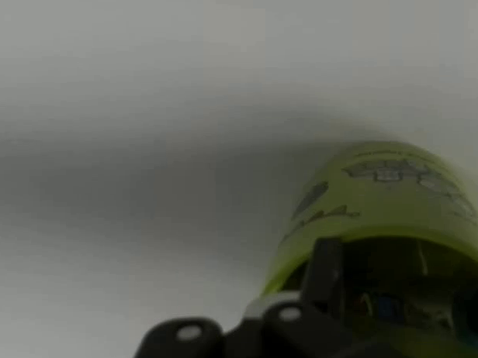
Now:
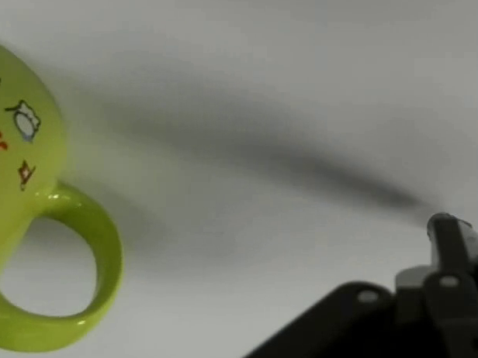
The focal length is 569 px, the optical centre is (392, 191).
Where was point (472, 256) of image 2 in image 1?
on the gripper
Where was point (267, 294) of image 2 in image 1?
out of view
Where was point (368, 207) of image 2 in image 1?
out of view
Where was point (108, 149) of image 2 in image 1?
out of view
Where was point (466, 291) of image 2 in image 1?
on the gripper
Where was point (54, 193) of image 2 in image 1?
hidden
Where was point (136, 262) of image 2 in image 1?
out of view
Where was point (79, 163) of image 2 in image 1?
hidden
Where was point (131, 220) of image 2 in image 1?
out of view
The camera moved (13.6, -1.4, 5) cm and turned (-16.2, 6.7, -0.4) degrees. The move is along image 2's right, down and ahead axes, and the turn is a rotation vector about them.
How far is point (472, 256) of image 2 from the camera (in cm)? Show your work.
Match in image 1: it moves with the camera, so can't triangulate
Depth by eye: about 15.9 cm
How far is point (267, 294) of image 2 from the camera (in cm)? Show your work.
Match in image 1: out of view, so can't triangulate
Depth by eye: about 29.3 cm
